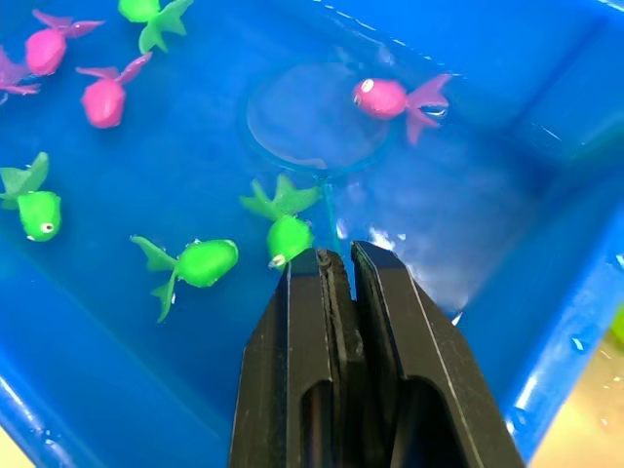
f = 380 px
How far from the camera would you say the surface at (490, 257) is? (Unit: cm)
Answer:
16.0 centimeters
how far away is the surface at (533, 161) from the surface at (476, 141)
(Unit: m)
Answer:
0.026 meters
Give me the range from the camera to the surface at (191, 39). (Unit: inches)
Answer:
7.9 inches
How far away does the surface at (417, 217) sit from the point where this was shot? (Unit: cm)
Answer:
16.8 centimeters
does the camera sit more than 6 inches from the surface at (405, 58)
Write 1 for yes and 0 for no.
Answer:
1
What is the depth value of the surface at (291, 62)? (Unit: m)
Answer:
0.196 meters
